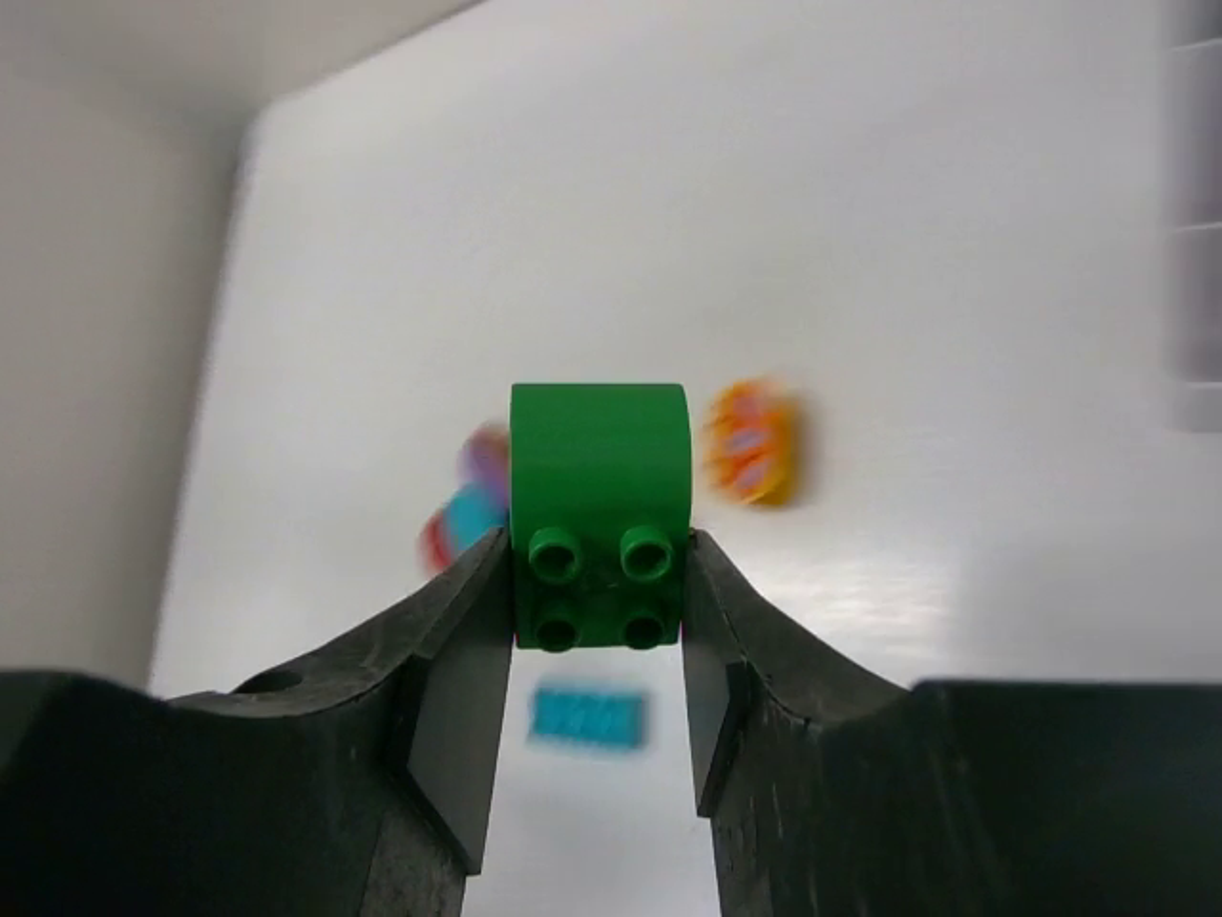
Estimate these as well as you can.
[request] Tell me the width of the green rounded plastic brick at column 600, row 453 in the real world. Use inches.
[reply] 1.3 in.
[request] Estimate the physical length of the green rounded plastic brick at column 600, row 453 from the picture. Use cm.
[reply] 5.0 cm.
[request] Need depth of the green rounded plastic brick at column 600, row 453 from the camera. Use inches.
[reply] 5.2 in.
